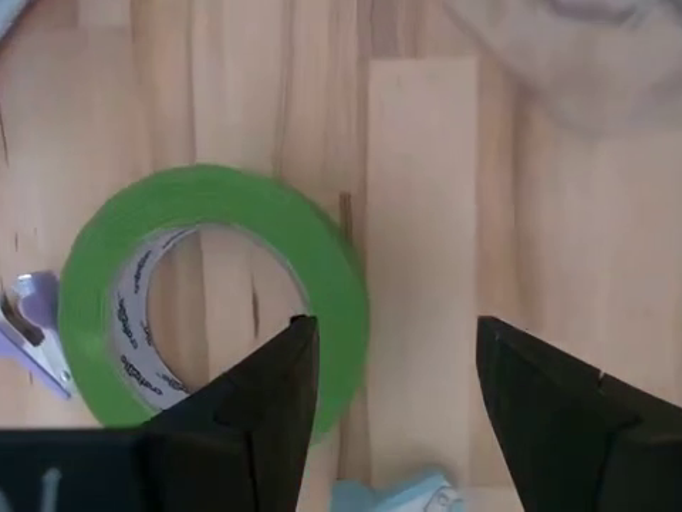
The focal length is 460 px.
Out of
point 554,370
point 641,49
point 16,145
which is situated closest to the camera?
point 554,370

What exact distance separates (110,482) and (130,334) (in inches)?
6.61

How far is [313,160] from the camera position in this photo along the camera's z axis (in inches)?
7.23

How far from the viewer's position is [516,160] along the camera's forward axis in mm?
173

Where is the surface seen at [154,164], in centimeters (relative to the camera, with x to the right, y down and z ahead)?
(-7.7, -3.8, 19.3)

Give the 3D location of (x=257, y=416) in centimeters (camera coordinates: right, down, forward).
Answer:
(-1.1, 2.2, 6.3)

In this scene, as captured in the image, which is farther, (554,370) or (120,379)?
(120,379)

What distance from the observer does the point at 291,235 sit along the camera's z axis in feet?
0.536

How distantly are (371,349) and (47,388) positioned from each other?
14.8cm

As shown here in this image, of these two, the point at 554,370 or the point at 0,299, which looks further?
the point at 0,299

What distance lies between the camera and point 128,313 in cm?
18.8

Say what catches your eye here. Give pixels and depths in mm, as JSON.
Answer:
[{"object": "green tape roll", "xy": [208, 290], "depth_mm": 196}]

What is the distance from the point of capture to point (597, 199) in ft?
0.558

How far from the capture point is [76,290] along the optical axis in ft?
0.573

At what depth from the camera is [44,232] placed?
0.203 m

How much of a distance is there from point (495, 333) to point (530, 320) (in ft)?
0.317

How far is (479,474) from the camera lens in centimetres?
18.7
